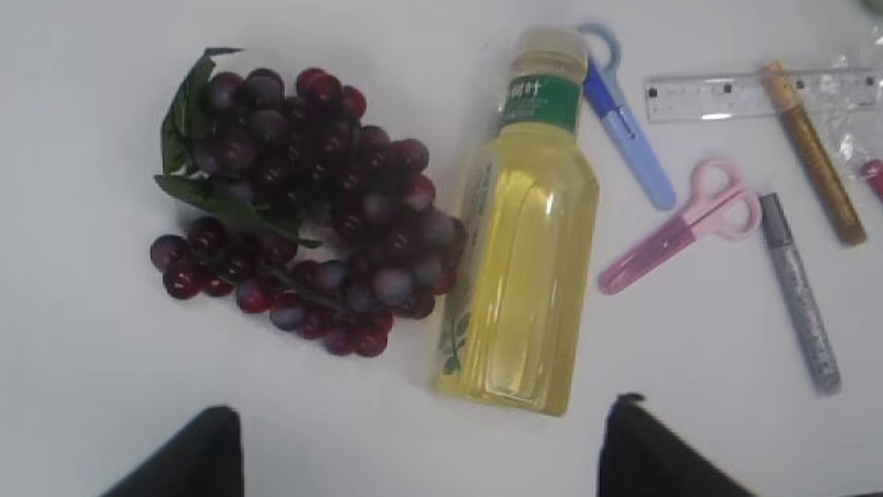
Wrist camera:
[request] Going left to right through the image, is the grape at (169, 249) the first of the grape at (169, 249) and the bottle at (514, 306) you would count?
[reply] yes
[request] Compared with the bottle at (514, 306), which side edge of the frame is the grape at (169, 249) closer to, left or right?
[reply] left
